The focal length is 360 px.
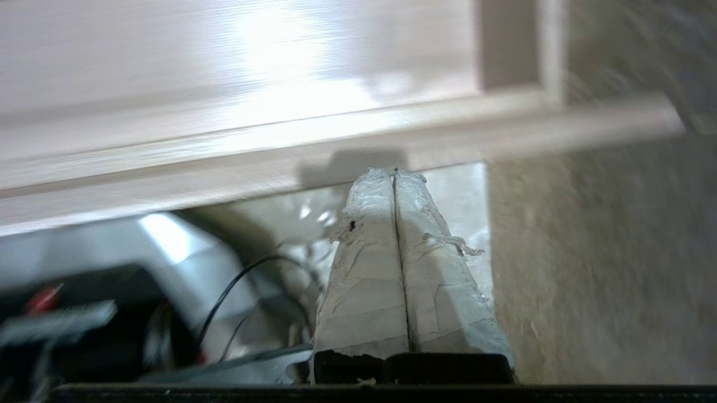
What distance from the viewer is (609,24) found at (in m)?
0.35

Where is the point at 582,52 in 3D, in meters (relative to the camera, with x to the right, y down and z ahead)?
(0.240, -0.163, 0.389)

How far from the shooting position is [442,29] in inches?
14.79

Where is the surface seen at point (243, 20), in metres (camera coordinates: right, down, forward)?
(-0.116, -0.179, 0.353)

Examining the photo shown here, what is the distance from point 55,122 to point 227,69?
178 mm

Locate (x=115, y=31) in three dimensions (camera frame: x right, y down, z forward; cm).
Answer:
(-23.5, -16.4, 34.2)

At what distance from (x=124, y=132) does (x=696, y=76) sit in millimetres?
511

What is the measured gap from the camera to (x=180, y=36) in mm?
350

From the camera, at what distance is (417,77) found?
1.261ft

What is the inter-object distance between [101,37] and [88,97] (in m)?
0.06

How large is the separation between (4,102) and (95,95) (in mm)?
83

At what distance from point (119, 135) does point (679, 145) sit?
0.52 m

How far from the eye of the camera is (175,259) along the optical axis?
436 mm

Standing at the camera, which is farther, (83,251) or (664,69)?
(83,251)

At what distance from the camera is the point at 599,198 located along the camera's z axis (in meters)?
0.41

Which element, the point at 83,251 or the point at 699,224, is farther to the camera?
the point at 83,251

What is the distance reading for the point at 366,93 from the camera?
0.38 m

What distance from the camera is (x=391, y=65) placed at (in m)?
0.38

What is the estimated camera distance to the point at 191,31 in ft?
1.15

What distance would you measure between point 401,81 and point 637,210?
0.894 feet
